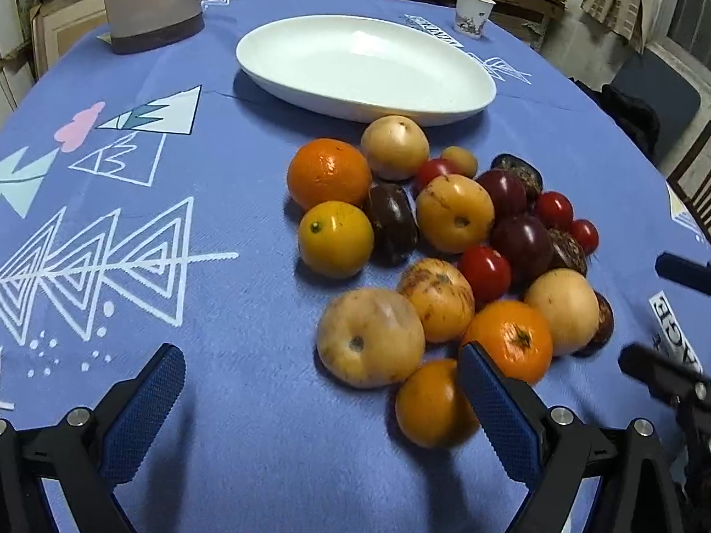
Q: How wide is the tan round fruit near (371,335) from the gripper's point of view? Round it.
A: Looks like 4 cm.
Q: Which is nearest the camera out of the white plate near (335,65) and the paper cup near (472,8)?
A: It looks like the white plate is nearer.
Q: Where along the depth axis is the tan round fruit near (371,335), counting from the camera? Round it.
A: Around 12 cm.
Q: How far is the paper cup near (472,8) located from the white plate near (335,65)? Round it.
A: My estimate is 36 cm.
